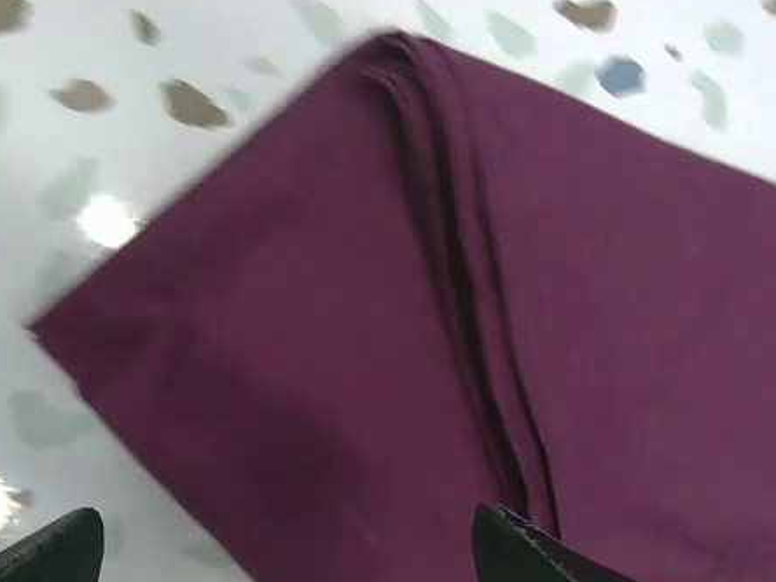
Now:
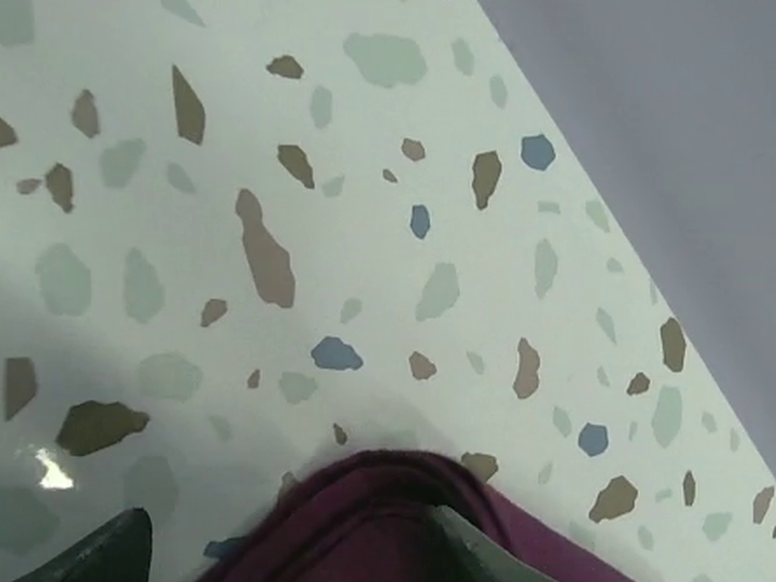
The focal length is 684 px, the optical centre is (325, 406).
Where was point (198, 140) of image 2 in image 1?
out of view
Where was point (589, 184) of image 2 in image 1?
out of view
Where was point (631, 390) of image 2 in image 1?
out of view
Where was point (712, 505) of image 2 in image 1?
out of view
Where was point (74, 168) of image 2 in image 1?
out of view
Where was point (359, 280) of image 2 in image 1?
out of view
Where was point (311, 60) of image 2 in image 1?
out of view
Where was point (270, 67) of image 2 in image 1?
out of view
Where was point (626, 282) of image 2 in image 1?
out of view
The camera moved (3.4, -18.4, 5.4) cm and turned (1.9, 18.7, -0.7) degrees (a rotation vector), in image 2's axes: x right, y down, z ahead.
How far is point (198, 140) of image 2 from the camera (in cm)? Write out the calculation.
Same point in image 1: out of view, so can't triangulate
Depth by eye ~ 16.6 cm
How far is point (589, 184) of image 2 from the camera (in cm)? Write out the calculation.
Same point in image 1: out of view, so can't triangulate
Depth by eye ~ 23.6 cm
